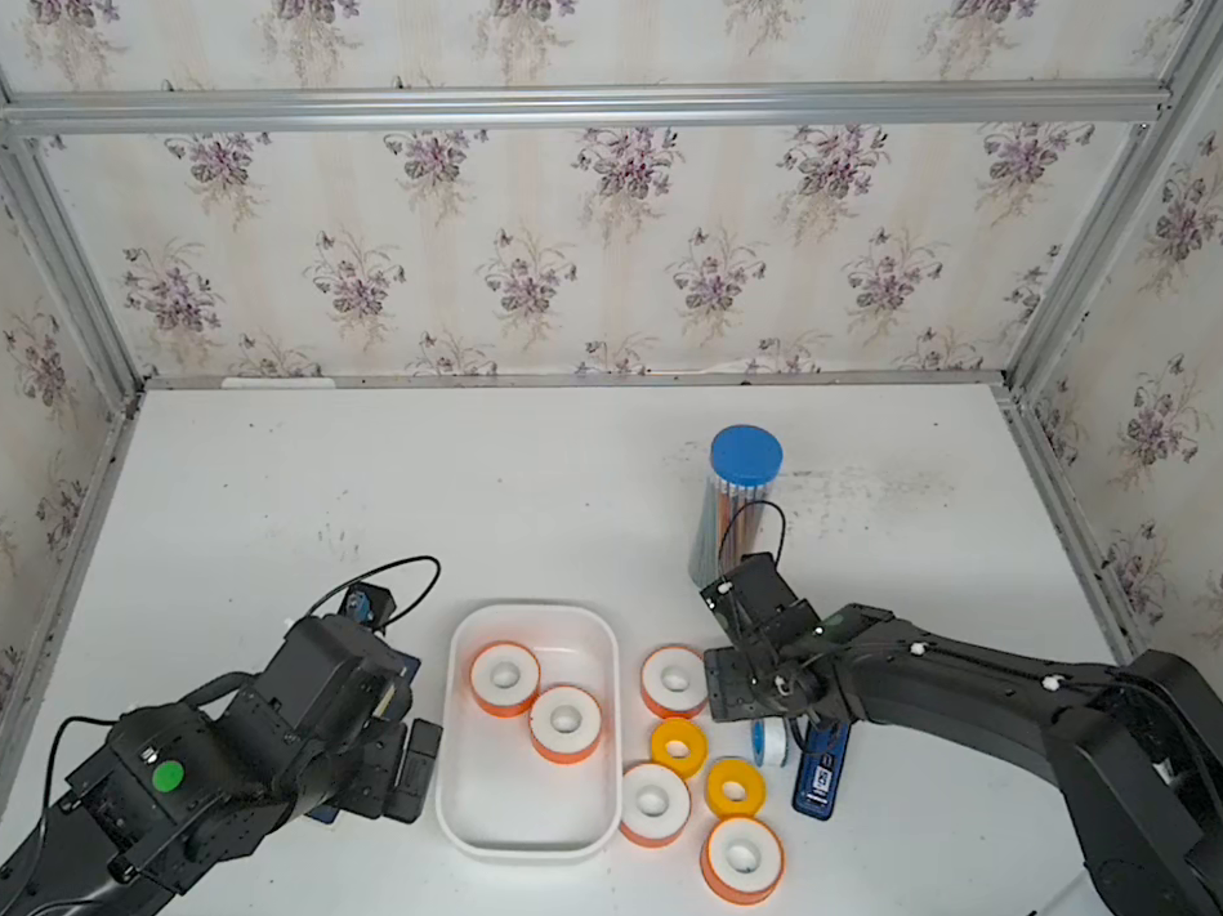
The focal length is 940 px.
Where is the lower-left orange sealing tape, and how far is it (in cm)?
(657, 805), 86.9 cm
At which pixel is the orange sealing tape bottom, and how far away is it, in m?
(742, 859), 0.845 m
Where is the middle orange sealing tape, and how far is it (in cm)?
(505, 677), 95.0 cm
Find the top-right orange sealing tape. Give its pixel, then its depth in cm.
(565, 722), 92.6 cm
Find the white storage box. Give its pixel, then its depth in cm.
(530, 728), 90.1 cm
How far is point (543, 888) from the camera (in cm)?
83.1
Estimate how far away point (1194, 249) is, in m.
0.99
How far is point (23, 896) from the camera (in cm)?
43.5
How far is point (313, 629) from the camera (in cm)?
52.7
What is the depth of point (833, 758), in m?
0.87
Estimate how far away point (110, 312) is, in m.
1.17
